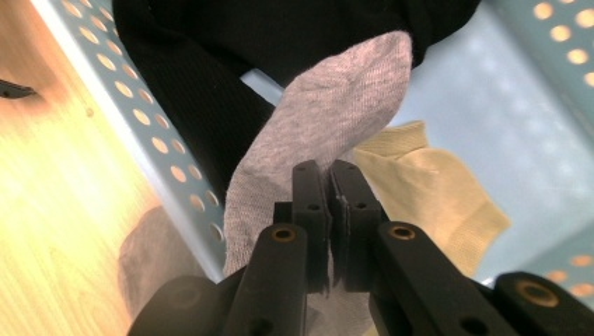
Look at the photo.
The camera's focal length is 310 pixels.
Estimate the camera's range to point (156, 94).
15.5cm
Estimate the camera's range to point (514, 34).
17.9cm
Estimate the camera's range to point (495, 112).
18.3cm
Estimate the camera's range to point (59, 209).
21.3cm
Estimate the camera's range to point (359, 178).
9.5cm
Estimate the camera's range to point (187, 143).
15.3cm
